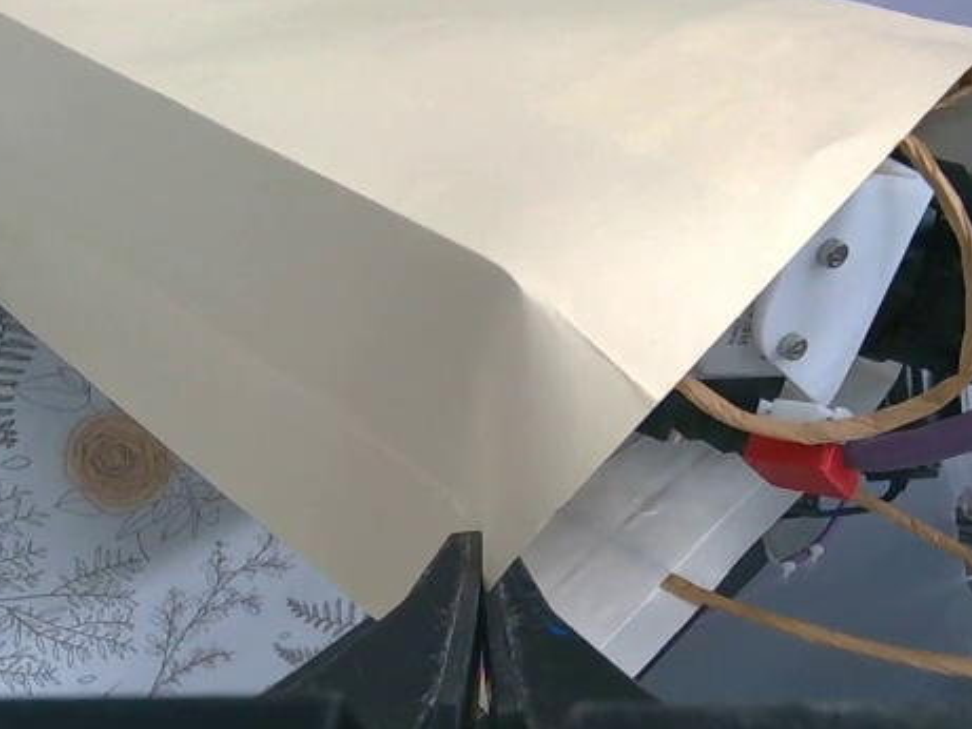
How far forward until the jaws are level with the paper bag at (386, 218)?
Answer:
1.7 centimeters
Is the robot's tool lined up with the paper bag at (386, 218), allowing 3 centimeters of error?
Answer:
No
